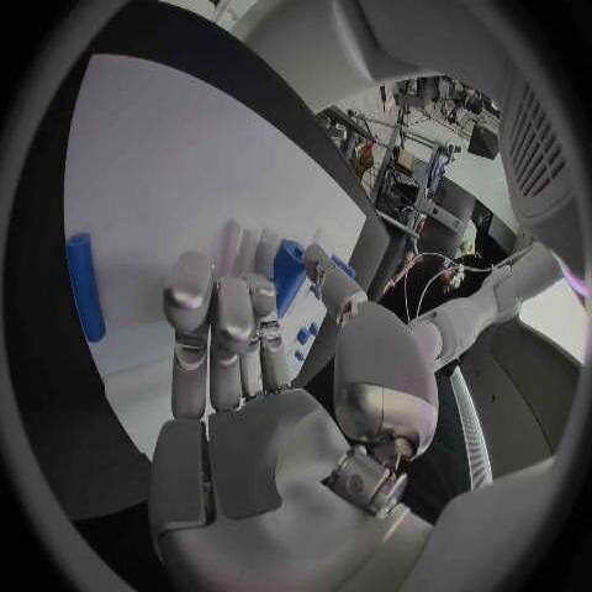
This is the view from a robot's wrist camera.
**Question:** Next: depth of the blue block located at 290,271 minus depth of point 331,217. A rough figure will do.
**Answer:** -59 mm

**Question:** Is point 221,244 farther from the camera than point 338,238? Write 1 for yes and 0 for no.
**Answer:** 0

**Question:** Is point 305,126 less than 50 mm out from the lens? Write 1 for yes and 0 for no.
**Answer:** 0

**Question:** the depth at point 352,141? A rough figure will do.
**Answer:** 1073 mm

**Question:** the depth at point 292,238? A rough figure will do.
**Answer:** 173 mm

